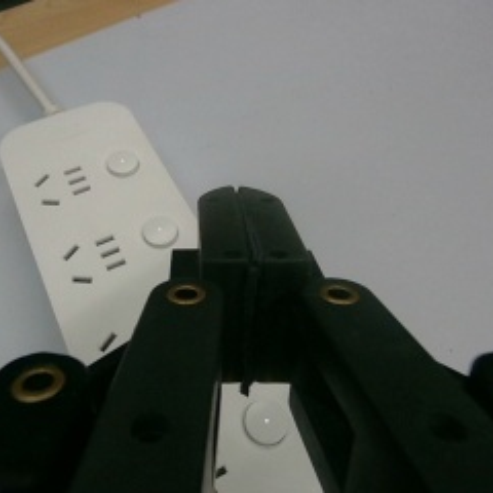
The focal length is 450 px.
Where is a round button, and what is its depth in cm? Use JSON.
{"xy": [266, 418], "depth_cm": 14.3}
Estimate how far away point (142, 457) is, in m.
0.05
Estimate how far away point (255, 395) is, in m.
0.15
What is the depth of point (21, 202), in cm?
19.2
